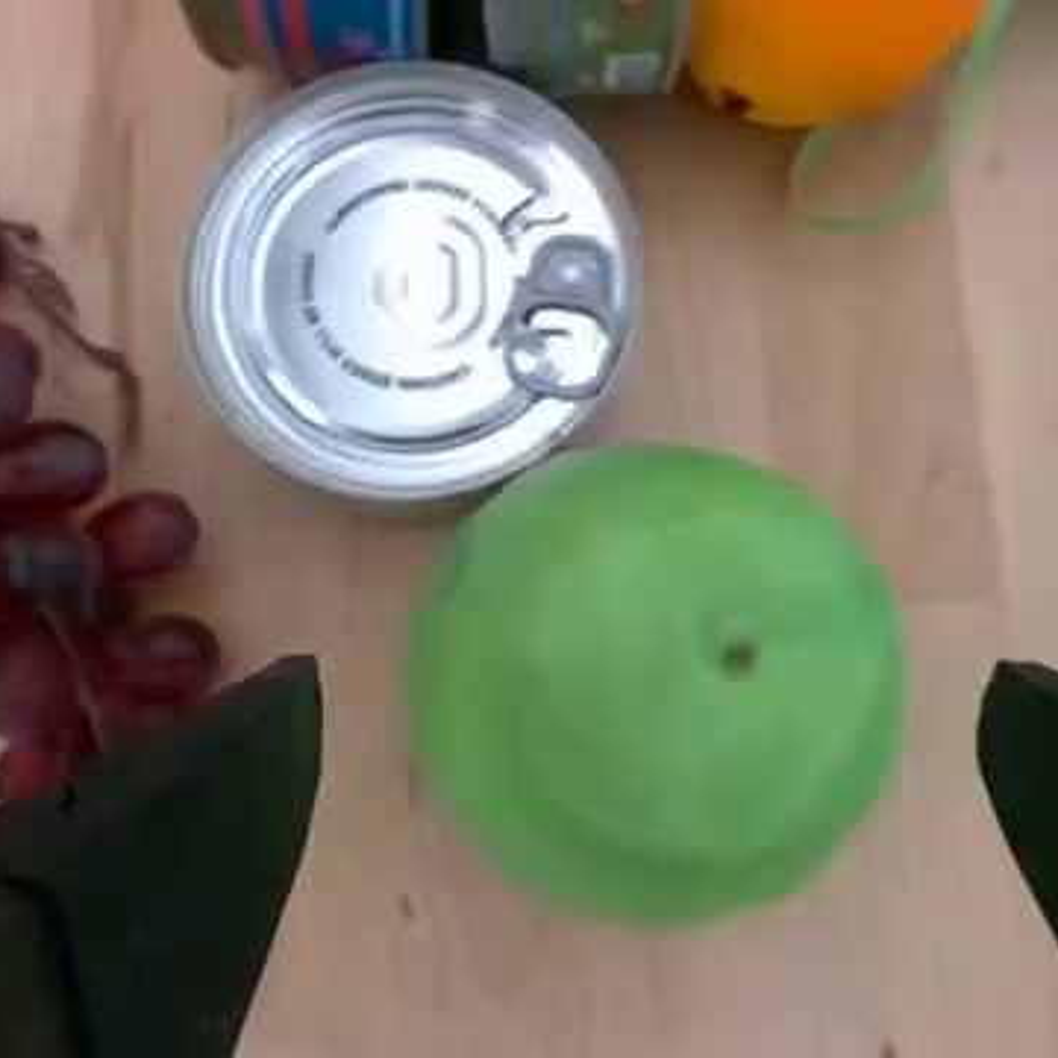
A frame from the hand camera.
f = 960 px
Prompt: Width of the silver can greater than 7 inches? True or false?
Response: false

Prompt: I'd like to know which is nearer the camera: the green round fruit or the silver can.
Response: green round fruit

